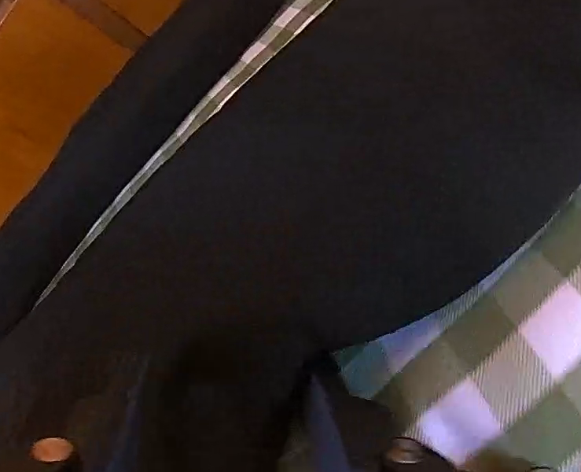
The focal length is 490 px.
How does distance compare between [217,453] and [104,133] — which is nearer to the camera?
[217,453]

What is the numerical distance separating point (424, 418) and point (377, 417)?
0.038ft

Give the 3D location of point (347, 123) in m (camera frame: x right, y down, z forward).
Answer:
(0.018, -0.034, 0.147)

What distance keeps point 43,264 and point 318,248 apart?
0.230 meters

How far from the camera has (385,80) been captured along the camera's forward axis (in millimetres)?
145

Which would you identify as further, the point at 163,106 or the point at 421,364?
the point at 163,106

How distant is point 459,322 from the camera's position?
10.2 centimetres

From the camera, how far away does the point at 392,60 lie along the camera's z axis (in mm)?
147

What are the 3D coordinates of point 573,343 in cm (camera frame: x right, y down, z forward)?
(5.5, 2.1, 8.1)

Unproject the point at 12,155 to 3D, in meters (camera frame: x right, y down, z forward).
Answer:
(-0.298, -0.087, 0.460)

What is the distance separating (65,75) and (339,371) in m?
0.455

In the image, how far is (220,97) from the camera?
0.858 ft

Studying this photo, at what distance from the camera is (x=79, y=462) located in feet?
0.247

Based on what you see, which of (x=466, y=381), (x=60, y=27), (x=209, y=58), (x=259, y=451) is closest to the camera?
(x=466, y=381)

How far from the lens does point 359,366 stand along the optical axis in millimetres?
114

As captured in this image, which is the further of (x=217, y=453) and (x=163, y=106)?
(x=163, y=106)

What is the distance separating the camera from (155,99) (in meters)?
0.287

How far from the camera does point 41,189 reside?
12.68 inches

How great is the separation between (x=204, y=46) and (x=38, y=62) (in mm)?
252

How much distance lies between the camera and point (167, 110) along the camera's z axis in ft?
0.922

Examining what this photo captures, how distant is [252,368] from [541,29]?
0.394ft

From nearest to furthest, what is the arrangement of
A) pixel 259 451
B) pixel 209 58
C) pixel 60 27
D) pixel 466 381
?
pixel 466 381, pixel 259 451, pixel 209 58, pixel 60 27
